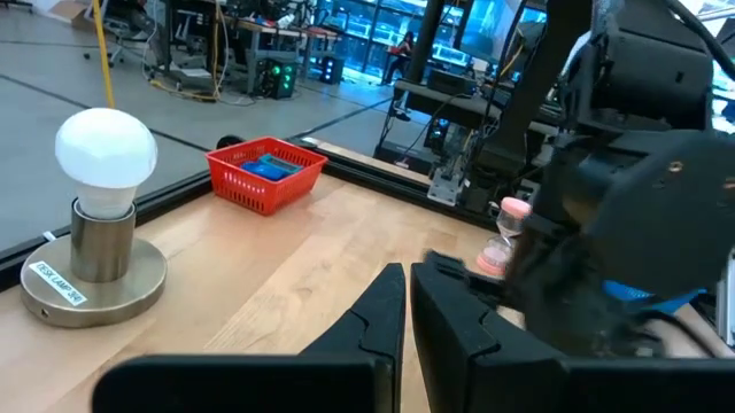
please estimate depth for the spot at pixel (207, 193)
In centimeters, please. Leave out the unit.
50.3
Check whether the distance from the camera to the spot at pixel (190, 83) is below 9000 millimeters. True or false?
true
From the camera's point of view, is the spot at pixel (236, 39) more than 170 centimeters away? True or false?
true
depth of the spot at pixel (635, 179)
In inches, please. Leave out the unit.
6.6
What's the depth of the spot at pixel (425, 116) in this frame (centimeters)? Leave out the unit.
105.0
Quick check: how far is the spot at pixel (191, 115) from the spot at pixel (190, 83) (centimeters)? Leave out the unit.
58.1
